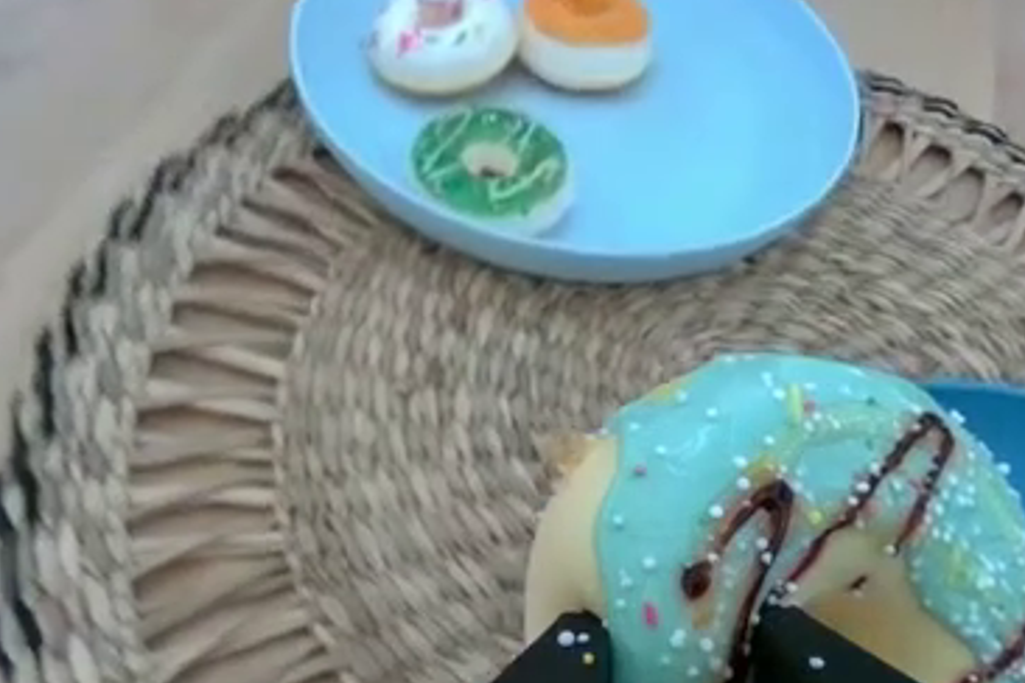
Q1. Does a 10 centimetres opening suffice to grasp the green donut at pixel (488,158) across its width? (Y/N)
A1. Y.

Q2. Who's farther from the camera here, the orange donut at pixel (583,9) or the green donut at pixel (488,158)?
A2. The orange donut.

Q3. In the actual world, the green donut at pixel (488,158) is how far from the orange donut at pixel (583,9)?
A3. 3.2 inches.

